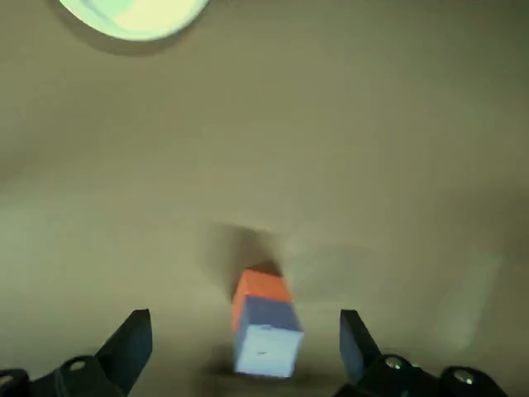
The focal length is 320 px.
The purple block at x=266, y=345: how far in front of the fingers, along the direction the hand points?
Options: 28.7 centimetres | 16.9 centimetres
16.9 centimetres

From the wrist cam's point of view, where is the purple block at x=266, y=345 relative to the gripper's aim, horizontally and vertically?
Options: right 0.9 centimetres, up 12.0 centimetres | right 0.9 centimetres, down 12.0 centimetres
right 0.9 centimetres, down 12.0 centimetres

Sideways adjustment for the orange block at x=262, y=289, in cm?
Right 0.4 centimetres

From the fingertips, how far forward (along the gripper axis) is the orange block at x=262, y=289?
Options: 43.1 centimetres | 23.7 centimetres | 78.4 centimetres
23.7 centimetres

